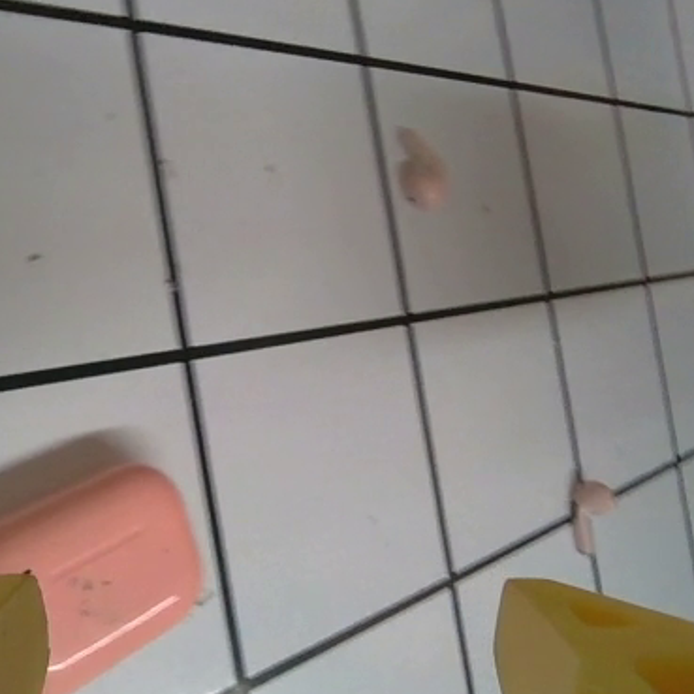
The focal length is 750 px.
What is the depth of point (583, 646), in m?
0.071
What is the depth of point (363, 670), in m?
0.248
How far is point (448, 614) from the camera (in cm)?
27.7
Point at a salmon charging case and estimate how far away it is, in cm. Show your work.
Location: (106, 544)
Opposite edges: (44, 499), (140, 647)
Size in pixels = √((140 − 44)² + (647 − 499)²) = 176 px
True size ≈ 4.3 cm
Depth = focal length × true size / size in pixels = 750 × 4.3 / 176 = 18.3 cm
